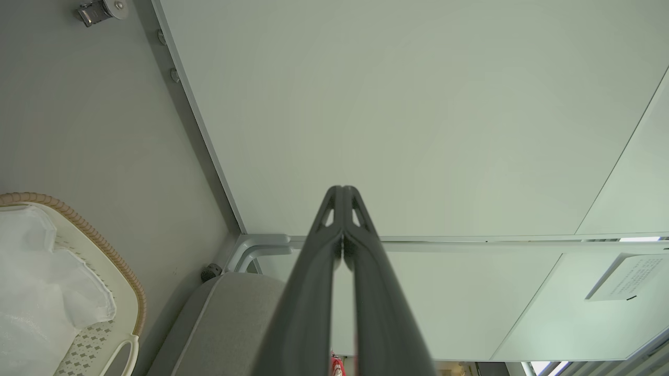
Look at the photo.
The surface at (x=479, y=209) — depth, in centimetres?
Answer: I'd say 82.8 centimetres.
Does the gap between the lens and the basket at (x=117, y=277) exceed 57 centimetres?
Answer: no
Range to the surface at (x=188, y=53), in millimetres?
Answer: Close to 619 millimetres.
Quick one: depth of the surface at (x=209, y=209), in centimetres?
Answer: It's roughly 91.3 centimetres from the lens.
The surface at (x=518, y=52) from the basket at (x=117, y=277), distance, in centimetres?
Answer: That's roughly 92.2 centimetres.
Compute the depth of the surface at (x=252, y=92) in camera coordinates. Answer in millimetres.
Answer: I'd say 671 millimetres.
